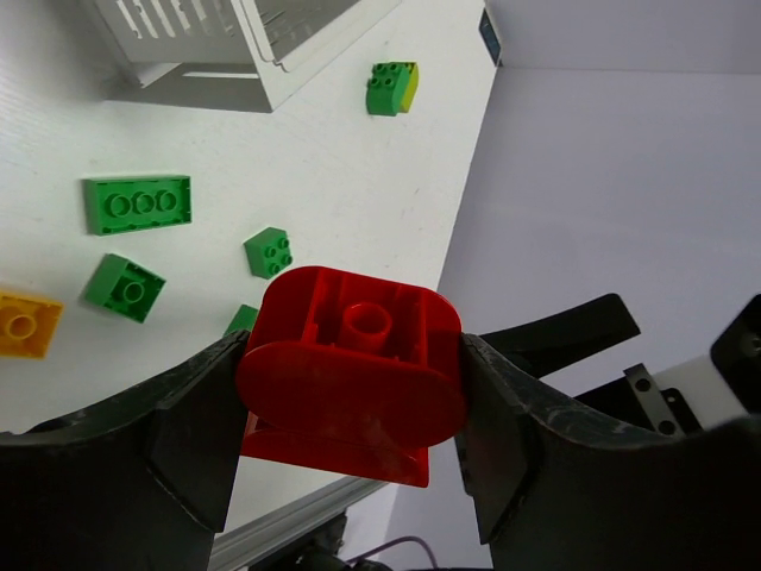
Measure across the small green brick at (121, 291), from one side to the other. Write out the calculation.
Real size ≈ 3.1 cm
Edges: (111, 311), (136, 265)
Size in the image = √((136 - 111)² + (311 - 265)²) = 52 px
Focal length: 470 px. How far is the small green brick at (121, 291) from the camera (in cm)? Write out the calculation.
Distance from the camera = focal length × real size / size in the image = 470 × 3.1 / 52 = 28.0 cm
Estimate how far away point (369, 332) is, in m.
0.127
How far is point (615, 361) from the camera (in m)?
0.698
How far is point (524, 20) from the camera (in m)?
0.675
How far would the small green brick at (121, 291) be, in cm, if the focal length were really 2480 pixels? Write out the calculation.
Distance from the camera = focal length × real size / size in the image = 2480 × 3.1 / 52 = 147.8 cm
